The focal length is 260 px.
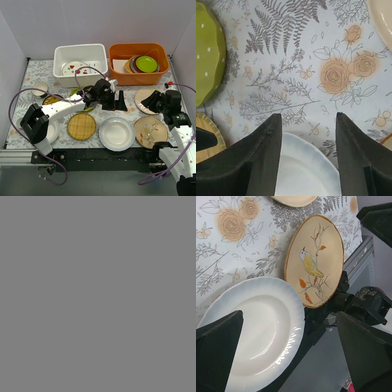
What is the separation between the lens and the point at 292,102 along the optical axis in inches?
14.29

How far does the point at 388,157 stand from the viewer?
8.3 centimetres

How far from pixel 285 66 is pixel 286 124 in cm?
8.2

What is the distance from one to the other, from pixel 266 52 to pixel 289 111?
0.095 metres

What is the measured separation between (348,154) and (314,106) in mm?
245

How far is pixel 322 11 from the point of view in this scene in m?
0.323

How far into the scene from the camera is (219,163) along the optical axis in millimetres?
80

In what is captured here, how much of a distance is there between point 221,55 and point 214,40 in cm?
2.5

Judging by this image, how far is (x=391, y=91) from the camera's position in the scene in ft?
0.911

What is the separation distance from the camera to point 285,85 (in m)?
0.368

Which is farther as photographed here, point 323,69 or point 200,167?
point 323,69

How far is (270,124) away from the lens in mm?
122

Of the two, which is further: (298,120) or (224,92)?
(224,92)

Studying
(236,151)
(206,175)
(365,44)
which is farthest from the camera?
(365,44)

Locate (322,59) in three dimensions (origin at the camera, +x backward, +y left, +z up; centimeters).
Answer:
(-32.9, -3.6, 4.9)

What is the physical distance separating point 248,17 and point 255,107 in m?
0.140

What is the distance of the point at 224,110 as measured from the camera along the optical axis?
1.490ft

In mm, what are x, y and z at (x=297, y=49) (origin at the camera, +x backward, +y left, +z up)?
(-351, -5, 66)

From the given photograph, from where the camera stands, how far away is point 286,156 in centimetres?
33.9

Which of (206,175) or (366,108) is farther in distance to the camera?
(366,108)

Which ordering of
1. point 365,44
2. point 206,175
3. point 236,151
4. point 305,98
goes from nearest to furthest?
1. point 206,175
2. point 236,151
3. point 365,44
4. point 305,98

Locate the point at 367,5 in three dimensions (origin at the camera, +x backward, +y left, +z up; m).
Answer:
(-0.287, -0.083, 0.105)

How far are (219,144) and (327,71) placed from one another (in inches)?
8.81
